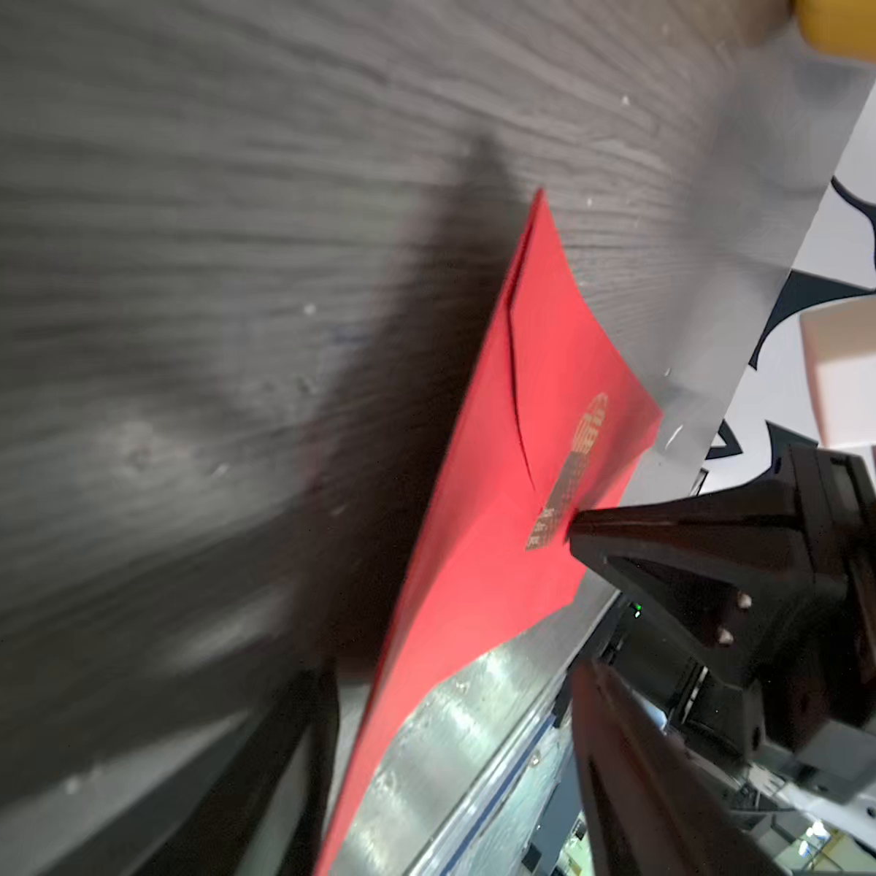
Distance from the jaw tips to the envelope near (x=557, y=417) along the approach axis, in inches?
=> Around 2.3 in forward.
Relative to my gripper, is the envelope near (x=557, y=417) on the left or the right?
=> Looks like right.
